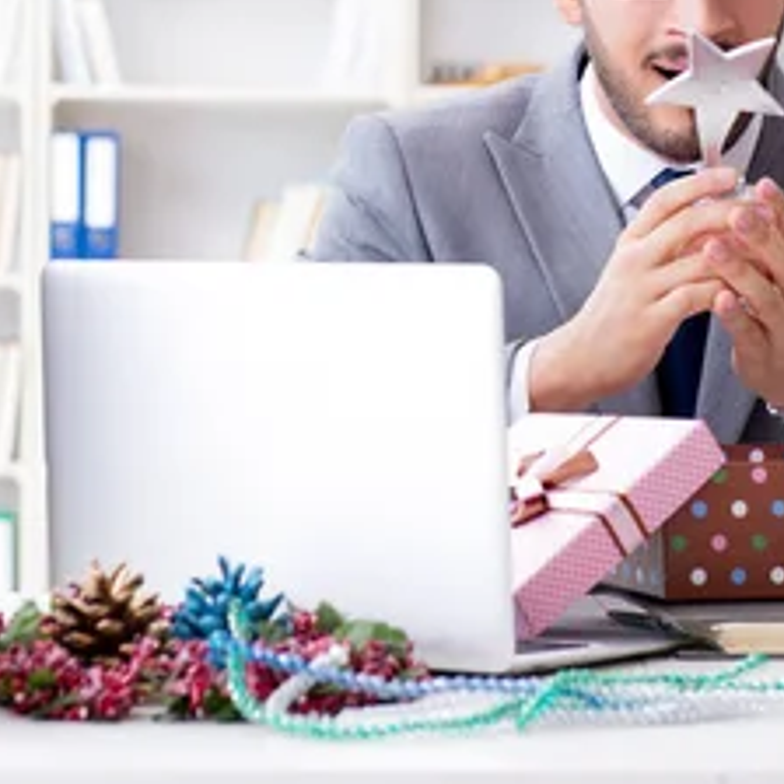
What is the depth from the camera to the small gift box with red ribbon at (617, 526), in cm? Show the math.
Edge pixels: (528, 415), (528, 639)
Physical span across the line of sight ≈ 12.3 cm
Span in pixels = 639 − 415 = 224 px
Focal length ≈ 2610 px
Distance from the camera = focal length × physical span ÷ span in pixels = 2610 × 12.3 ÷ 224 = 143.3 cm
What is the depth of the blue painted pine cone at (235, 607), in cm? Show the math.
Edge pixels: (182, 640), (262, 570)
Physical span across the line of sight ≈ 5.4 cm
Span in pixels = √((262 − 182)² + (640 − 570)²) = 106 px
Distance from the camera = focal length × physical span ÷ span in pixels = 2610 × 5.4 ÷ 106 = 133.0 cm
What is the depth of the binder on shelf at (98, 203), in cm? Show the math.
Edge pixels: (101, 131), (101, 259)
Physical span across the line of sight ≈ 24.7 cm
Span in pixels = 259 − 131 = 128 px
Distance from the camera = focal length × physical span ÷ span in pixels = 2610 × 24.7 ÷ 128 = 503.6 cm
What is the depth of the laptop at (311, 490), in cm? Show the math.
Edge pixels: (44, 458), (512, 458)
Physical span across the line of sight ≈ 24.8 cm
Span in pixels = 512 − 44 = 468 px
Distance from the camera = focal length × physical span ÷ span in pixels = 2610 × 24.8 ÷ 468 = 138.3 cm
